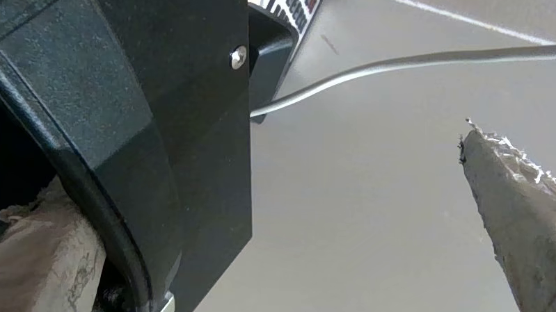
Prompt: Estimate the depth separation of pixel column 316, row 283 relative to pixel column 266, row 64. I need it in millimetres. Digits only.
Response: 172

Prompt: Measure how far pixel column 422, row 28 and pixel column 316, row 283 are from each other. I need it in millimetres. Digits only.
Response: 290

Prompt: How far from the camera would you say pixel column 429, row 22 is, in millimetres? Digits only.
Response: 479

